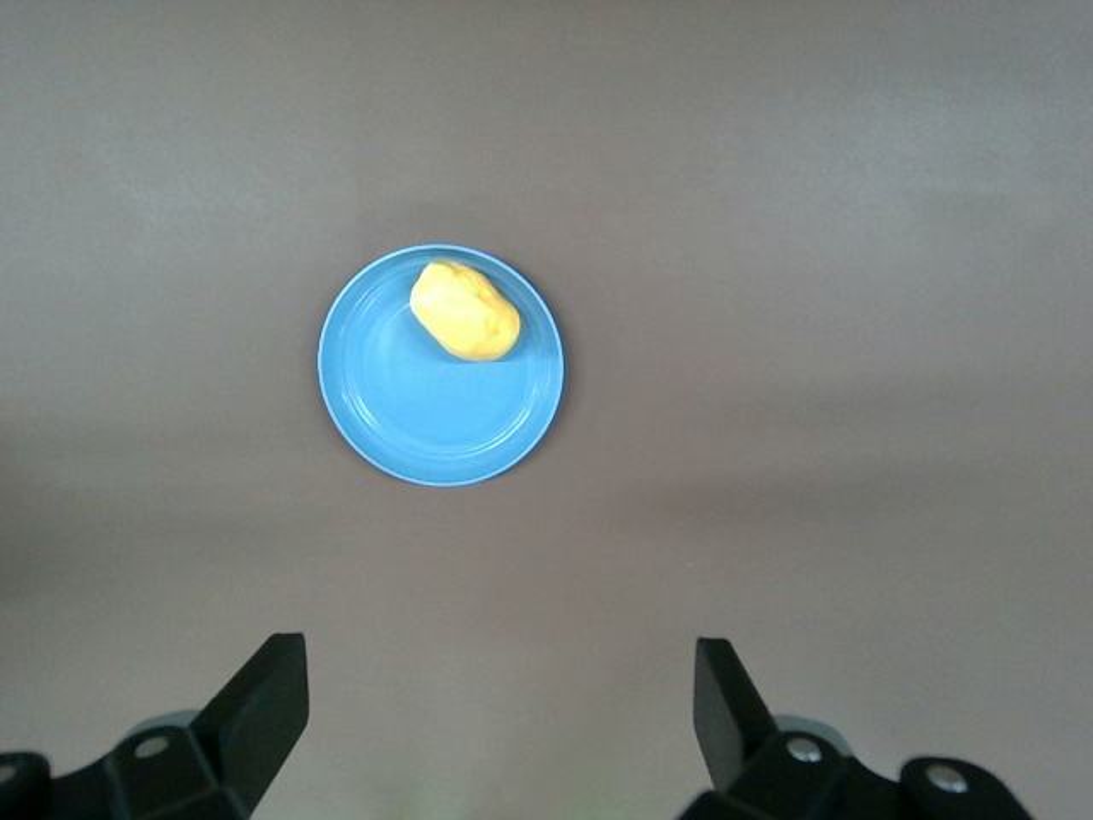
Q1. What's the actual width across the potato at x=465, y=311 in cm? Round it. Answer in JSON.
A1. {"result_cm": 6}

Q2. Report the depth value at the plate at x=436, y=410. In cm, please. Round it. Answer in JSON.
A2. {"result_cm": 56}

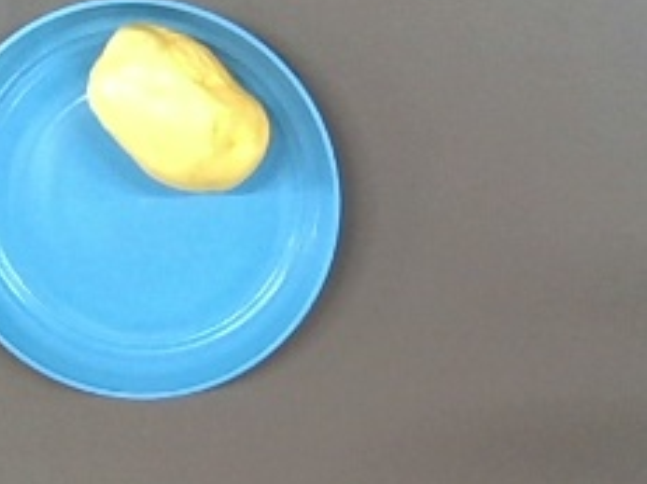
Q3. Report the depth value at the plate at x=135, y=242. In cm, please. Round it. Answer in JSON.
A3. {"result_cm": 55}

